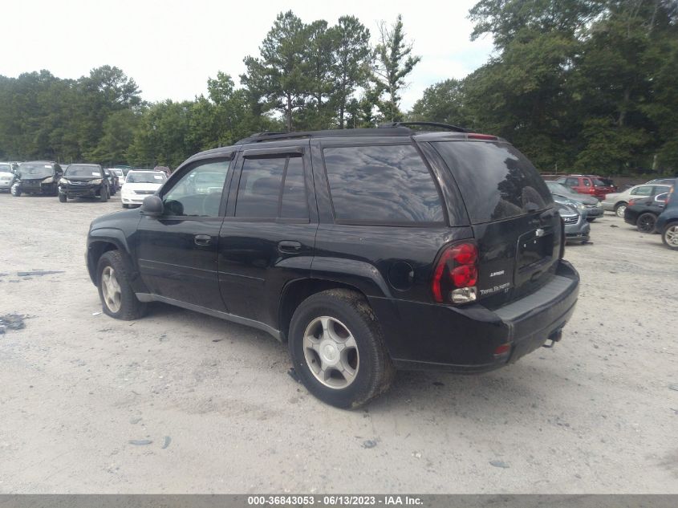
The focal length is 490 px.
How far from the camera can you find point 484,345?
2.90 m

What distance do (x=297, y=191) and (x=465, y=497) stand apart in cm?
233

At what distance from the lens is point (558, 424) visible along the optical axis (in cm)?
336

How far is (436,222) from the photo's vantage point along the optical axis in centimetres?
302

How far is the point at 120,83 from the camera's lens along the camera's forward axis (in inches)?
3007

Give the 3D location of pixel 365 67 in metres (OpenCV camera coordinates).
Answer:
(1.84, -12.99, 33.75)

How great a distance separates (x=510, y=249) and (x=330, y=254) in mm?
1198

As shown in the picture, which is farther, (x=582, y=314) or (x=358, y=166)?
(x=582, y=314)

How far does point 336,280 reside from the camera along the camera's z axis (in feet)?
10.9

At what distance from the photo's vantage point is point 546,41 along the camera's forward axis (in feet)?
112

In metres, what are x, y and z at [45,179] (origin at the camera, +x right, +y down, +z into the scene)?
(-15.20, -3.86, 25.14)

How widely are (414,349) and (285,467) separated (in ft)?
3.47

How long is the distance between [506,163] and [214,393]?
9.33ft

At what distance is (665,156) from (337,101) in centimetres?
2851

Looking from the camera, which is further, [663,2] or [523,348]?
[663,2]

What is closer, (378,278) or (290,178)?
(378,278)

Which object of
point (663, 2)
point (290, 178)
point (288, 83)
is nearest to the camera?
point (290, 178)

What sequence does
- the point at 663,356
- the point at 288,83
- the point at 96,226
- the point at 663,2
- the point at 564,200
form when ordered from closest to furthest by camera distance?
the point at 663,356 < the point at 96,226 < the point at 564,200 < the point at 663,2 < the point at 288,83

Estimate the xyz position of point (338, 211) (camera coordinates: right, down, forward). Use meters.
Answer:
(-0.01, -0.30, 3.45)

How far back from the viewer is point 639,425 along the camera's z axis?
334 cm

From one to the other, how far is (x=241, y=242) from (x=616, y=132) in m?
37.1

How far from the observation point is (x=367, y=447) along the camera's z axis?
10.2 feet

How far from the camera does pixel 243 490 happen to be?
2695mm
